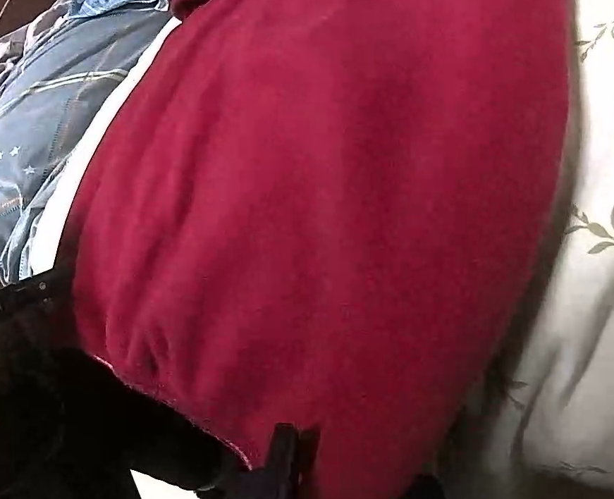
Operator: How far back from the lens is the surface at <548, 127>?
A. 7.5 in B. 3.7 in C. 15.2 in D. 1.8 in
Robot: B
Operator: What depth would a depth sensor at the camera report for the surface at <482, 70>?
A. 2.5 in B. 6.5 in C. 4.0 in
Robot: C
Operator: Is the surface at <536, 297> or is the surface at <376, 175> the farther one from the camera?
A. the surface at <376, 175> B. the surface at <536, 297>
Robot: A
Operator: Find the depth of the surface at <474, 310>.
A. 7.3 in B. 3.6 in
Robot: B
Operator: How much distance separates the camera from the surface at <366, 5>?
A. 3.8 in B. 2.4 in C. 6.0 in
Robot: C
